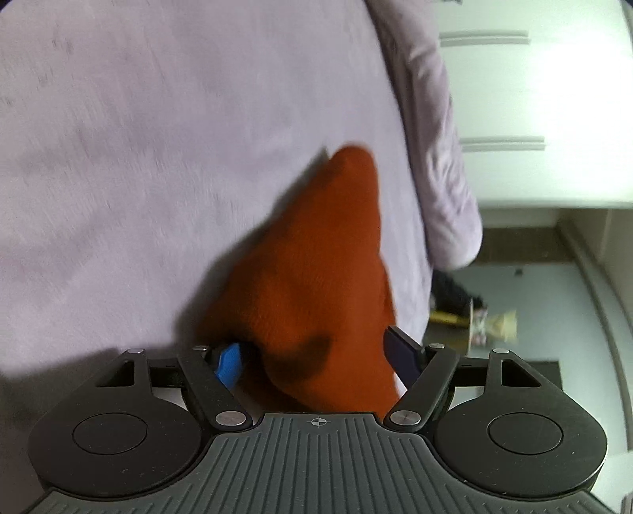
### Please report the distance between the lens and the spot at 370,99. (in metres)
Looks like 0.46 metres.

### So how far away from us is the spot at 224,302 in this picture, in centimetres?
About 13 centimetres from the camera.

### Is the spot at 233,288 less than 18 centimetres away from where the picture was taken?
yes

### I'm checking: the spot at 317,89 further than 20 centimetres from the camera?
yes

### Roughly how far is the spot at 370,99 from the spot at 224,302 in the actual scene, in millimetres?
Looks like 465 millimetres.

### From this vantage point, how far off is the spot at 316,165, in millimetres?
That's 263 millimetres.

